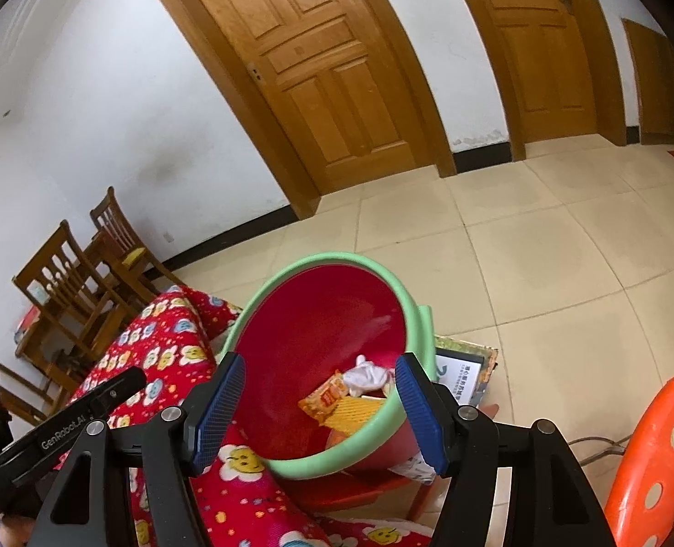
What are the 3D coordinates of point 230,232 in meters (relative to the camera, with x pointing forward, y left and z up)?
(1.889, 0.749, 0.292)

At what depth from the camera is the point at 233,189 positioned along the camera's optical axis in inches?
65.46

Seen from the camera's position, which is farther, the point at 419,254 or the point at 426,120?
the point at 426,120

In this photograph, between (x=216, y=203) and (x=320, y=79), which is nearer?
(x=320, y=79)

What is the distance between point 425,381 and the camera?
0.090 m

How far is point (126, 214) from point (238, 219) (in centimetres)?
108.0

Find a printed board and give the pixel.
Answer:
(462, 373)

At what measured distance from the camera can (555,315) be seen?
63.9 cm

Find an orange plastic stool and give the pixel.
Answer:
(650, 465)

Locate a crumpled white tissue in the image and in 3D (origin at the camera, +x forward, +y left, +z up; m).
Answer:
(366, 378), at (0.424, -0.047, -0.165)

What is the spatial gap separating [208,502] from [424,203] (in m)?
1.382

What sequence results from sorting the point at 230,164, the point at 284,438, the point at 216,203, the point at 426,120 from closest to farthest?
the point at 284,438 < the point at 426,120 < the point at 230,164 < the point at 216,203

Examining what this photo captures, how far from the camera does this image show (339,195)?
1765mm

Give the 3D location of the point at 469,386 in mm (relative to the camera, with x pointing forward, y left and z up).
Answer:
(383, -210, -173)

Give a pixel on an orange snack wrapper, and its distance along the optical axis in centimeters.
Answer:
[327, 396], 42.2 centimeters

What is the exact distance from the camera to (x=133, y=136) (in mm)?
1379

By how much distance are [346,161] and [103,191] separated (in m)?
1.981

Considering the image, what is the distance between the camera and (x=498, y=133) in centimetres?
118.1

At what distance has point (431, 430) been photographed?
70 millimetres

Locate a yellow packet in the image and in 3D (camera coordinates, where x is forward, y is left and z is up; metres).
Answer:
[357,412], at (0.393, -0.032, -0.210)

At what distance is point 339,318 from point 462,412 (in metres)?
0.328

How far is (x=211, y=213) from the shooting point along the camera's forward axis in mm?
1800
